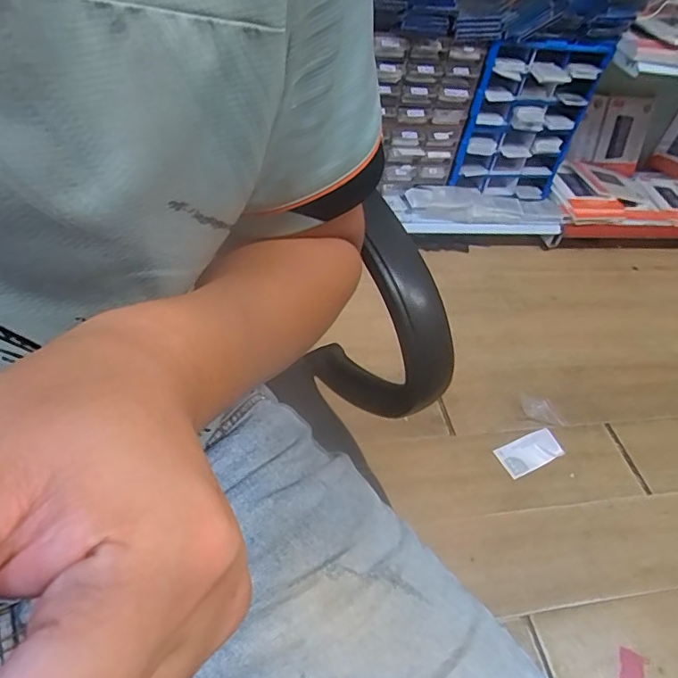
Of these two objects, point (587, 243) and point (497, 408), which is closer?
point (497, 408)

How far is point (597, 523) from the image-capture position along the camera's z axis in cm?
106.6

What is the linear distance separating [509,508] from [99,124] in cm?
107.5

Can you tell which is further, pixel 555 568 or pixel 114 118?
pixel 555 568

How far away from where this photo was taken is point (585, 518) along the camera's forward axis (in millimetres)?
1070

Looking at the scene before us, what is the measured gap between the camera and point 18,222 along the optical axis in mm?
198

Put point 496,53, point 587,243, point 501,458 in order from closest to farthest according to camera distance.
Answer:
point 501,458
point 496,53
point 587,243

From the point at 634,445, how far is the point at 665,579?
0.300 meters

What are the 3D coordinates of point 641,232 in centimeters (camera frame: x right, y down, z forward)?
(92.5, -32.5, 161.1)

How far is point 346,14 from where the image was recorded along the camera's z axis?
0.248 m

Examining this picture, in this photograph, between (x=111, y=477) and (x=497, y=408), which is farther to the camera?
(x=497, y=408)

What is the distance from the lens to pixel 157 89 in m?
0.196

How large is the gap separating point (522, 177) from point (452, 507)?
114.0 cm

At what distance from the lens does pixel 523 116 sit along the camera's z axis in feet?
5.249

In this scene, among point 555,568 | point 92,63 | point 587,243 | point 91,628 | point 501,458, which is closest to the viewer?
point 91,628

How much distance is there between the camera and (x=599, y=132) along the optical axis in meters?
1.966

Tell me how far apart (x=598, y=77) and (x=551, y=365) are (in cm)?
85.3

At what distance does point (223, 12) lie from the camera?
0.194m

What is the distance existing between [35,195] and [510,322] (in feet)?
4.693

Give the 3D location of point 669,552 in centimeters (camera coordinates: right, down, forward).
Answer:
(65.4, 42.3, 104.5)

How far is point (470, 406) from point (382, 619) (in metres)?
0.943

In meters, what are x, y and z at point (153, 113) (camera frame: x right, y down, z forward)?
(-0.070, -0.085, 0.199)

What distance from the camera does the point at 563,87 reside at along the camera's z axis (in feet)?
4.986
